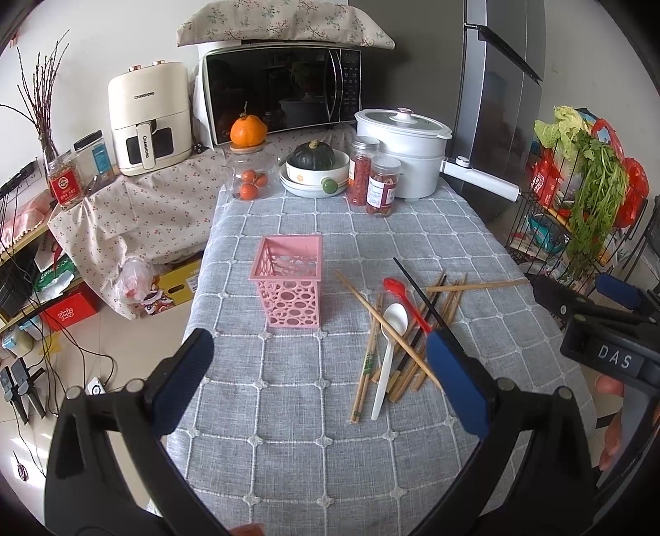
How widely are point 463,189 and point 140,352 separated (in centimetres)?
110.9

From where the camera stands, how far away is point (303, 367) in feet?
0.927

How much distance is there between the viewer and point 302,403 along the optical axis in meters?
0.247

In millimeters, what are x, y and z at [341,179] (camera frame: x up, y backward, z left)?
(174, -529, -49)

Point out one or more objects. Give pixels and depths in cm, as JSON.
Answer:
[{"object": "counter", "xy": [289, 412], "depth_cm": 23.8}]

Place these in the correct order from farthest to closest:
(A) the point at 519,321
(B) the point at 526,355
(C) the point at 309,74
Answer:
(C) the point at 309,74 → (A) the point at 519,321 → (B) the point at 526,355

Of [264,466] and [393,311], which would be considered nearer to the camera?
[264,466]

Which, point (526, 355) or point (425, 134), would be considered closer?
point (526, 355)

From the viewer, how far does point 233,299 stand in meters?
0.358

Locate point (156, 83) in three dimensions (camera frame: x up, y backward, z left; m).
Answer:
(0.422, -0.402, 0.391)

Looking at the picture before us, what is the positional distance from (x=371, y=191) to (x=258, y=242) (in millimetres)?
242

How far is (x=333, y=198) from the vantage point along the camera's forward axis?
565 mm

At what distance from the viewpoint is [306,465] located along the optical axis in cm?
19.2

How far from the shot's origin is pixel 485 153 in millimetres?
647

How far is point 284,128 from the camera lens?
2.042 ft

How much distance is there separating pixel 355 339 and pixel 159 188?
0.601m

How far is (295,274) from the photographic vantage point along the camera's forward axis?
34.9 cm

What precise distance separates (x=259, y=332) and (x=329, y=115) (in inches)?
24.72
